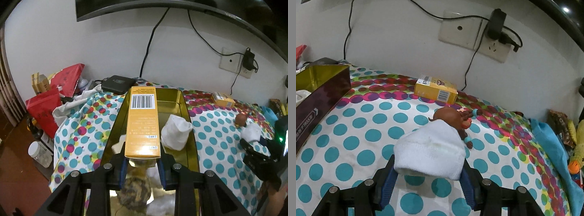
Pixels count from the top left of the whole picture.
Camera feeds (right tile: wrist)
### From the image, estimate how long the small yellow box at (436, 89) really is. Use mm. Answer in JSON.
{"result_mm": 85}

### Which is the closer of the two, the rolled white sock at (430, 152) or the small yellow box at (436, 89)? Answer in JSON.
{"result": "rolled white sock"}

